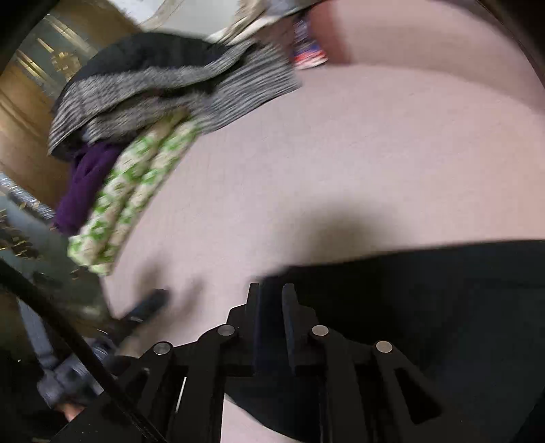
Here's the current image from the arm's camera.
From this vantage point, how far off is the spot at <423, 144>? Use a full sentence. The range from the camera to the spot at <423, 144> is 17.5 cm.
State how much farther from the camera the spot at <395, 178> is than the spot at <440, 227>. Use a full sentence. The spot at <395, 178> is more remote from the camera than the spot at <440, 227> by 4.1 cm.
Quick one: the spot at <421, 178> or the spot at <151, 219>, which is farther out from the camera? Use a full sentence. Ranking the spot at <151, 219> and the spot at <421, 178> by depth, the farther comes out as the spot at <151, 219>.
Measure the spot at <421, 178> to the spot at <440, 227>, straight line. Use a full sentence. Going straight from the spot at <421, 178> to the spot at <440, 227> covers 5.6 cm.
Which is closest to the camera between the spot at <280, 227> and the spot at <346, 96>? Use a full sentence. Of the spot at <280, 227> and the spot at <346, 96>, the shallower in depth is the spot at <280, 227>.
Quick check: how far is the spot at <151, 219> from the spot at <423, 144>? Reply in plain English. Straight-line distance, the spot at <151, 219> to the spot at <423, 144>: 46.2 cm.
